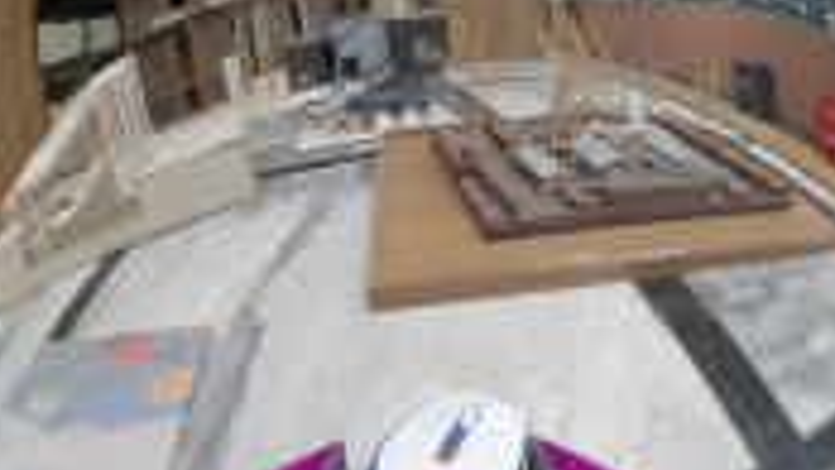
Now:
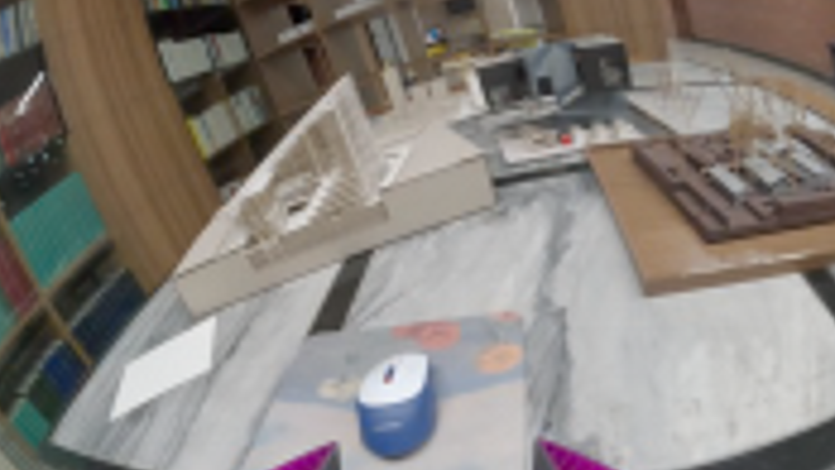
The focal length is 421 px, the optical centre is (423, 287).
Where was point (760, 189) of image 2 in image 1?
[583, 173]
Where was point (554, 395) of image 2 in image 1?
[208, 442]
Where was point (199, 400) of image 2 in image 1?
out of view
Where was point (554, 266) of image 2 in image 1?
[279, 268]
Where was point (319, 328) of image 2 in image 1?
[54, 335]
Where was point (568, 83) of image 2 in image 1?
[378, 63]
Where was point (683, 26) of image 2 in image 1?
[572, 37]
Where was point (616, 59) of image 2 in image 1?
[439, 38]
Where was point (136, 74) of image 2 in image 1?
[12, 58]
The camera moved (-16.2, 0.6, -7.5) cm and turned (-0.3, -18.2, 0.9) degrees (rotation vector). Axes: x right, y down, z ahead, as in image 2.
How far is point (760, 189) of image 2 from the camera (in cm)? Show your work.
Same point in image 1: (583, 173)
Lens distortion: too large to triangulate
Depth by eye ≈ 40.6 cm
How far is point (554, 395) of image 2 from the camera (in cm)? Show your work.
Same point in image 1: (208, 442)
Lens distortion: too large to triangulate
Depth by eye ≈ 32.6 cm
